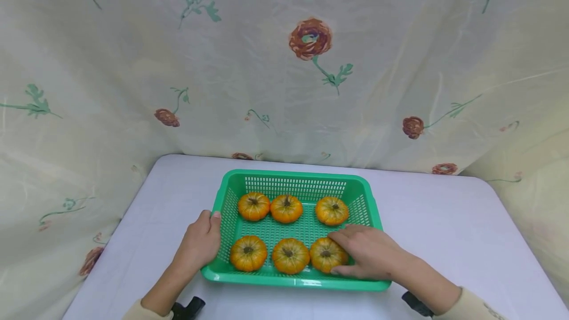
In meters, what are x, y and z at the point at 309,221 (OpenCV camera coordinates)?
(0.080, 0.174, 0.570)

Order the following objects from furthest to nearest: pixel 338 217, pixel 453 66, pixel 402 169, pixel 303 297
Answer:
pixel 402 169
pixel 338 217
pixel 303 297
pixel 453 66

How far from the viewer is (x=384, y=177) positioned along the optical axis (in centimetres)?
68.1

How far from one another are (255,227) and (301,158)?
0.856 feet

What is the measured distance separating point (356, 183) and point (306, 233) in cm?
18.2

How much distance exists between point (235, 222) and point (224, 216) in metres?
0.061

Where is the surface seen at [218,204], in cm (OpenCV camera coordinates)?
(-12.6, 10.9, 48.9)

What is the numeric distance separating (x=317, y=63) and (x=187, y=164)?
495mm

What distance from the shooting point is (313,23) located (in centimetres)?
35.7

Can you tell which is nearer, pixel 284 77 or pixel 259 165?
pixel 284 77

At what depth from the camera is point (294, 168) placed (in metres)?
0.700

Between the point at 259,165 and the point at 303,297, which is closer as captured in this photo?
the point at 303,297

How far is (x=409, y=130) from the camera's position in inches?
21.52

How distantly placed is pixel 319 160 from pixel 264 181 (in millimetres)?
186

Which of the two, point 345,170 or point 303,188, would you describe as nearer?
point 303,188

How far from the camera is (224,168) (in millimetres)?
712

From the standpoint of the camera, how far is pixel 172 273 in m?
0.367

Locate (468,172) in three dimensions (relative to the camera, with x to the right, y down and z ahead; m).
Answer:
(0.569, 0.046, 0.674)

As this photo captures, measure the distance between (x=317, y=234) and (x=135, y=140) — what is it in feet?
1.745

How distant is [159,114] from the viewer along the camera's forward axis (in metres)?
0.553

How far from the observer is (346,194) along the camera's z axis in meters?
0.566

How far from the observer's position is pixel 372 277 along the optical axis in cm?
39.1

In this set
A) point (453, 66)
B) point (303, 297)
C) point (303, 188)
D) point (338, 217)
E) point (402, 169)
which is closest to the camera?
point (453, 66)
